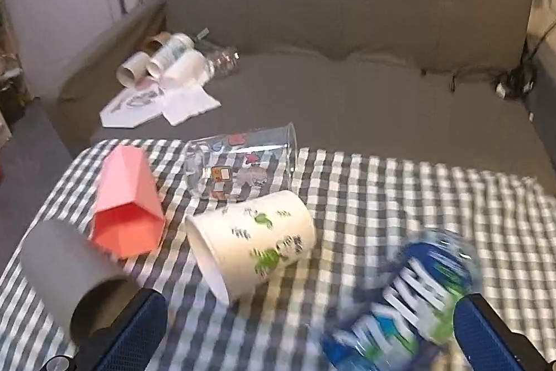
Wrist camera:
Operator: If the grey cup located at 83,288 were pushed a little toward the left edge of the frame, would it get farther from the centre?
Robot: yes
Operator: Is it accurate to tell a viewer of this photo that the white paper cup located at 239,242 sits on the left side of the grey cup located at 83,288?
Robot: no
